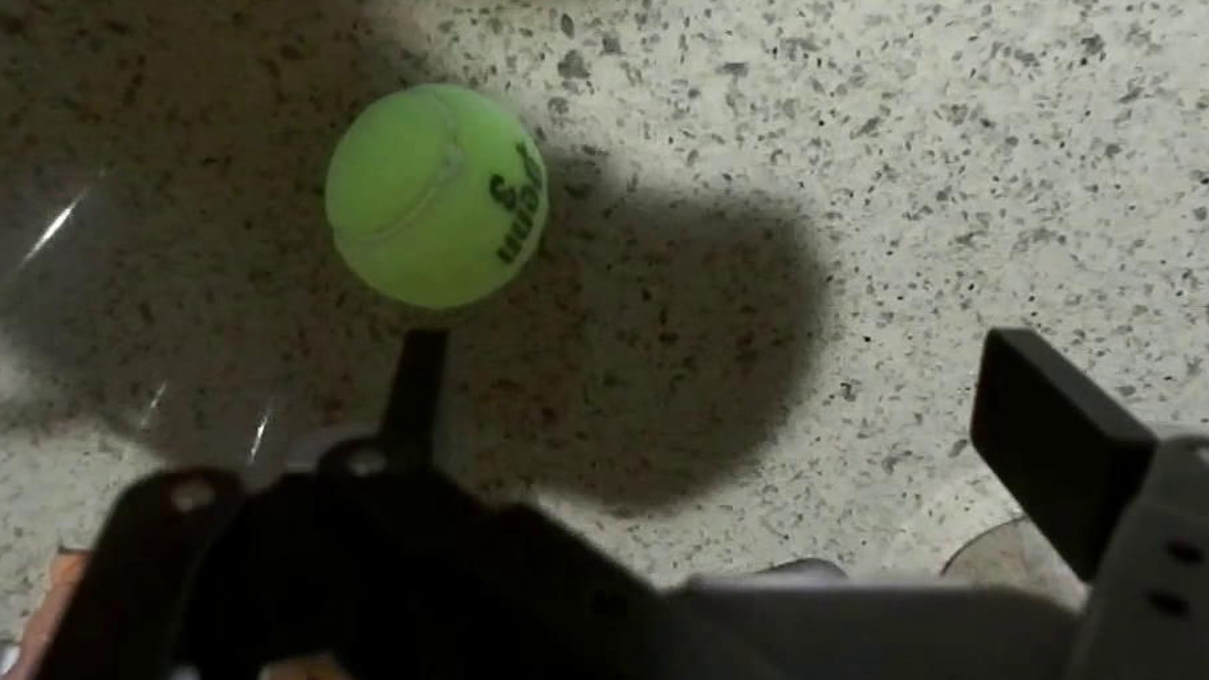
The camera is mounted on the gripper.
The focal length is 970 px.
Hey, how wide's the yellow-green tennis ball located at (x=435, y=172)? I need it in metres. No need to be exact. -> Something like 0.06 m.
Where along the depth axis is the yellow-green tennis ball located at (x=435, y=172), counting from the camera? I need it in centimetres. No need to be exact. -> Its depth is about 27 cm.
